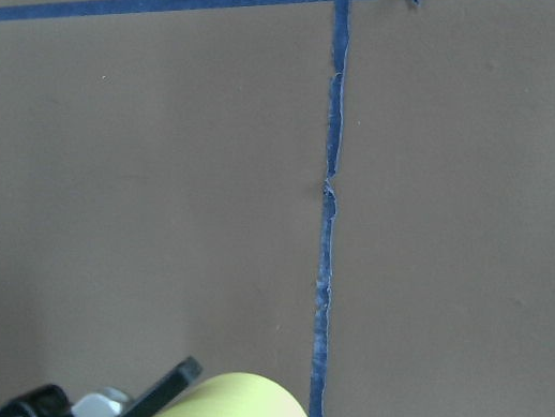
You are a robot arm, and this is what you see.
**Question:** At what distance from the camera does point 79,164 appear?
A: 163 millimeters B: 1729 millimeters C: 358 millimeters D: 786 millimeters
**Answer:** C

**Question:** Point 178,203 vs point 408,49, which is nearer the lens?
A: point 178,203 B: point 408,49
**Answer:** B

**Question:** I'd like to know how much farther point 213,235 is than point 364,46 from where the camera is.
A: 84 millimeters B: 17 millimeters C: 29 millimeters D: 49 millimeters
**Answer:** D

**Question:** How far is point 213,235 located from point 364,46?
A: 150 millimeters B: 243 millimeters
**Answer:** A

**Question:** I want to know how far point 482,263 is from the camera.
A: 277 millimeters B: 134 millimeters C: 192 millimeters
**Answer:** A

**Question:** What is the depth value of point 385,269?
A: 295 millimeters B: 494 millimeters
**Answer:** A

